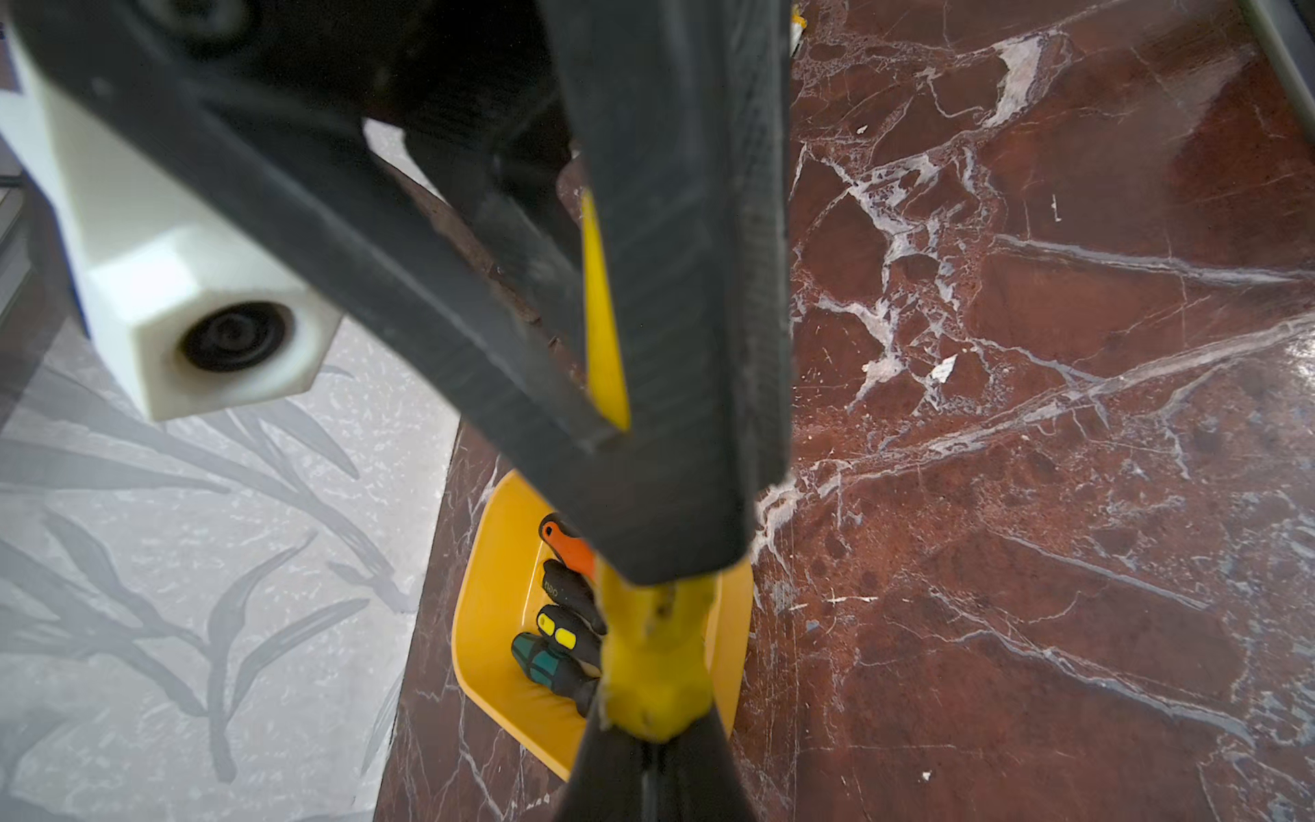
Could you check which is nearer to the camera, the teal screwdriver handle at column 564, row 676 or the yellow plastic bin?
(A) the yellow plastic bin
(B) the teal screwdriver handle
(B) the teal screwdriver handle
